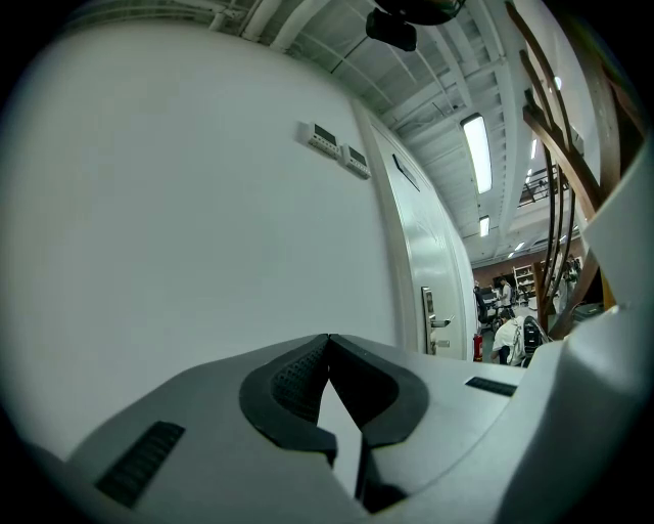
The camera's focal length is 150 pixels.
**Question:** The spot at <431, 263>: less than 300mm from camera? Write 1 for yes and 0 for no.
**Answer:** 0

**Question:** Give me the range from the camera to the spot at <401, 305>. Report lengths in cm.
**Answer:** ~35.1cm

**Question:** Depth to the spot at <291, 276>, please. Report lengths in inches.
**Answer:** ~7.7in

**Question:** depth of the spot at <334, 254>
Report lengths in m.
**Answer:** ~0.252m

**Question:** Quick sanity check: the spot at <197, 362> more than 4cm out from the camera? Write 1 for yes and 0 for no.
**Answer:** 1

